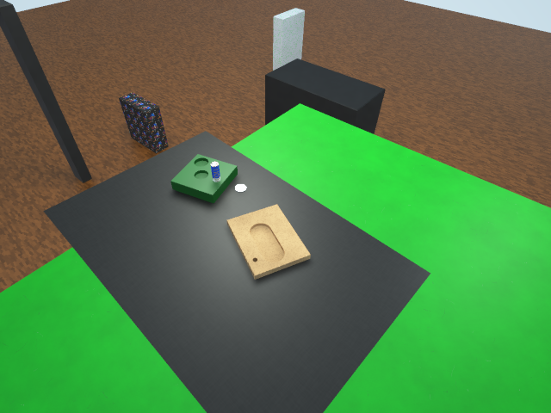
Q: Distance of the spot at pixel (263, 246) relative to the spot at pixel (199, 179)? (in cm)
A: 18.6
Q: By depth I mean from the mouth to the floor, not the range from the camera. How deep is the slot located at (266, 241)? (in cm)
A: 0.6
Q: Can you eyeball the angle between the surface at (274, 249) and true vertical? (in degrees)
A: 90
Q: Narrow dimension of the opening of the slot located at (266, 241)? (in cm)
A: 3.6
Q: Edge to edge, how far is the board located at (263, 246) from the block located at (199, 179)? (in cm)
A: 5.7
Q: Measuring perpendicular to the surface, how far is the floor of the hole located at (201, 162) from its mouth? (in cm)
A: 0.7
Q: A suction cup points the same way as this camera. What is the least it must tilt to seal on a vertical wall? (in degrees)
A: 45
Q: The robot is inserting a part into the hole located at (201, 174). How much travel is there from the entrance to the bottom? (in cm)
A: 0.6
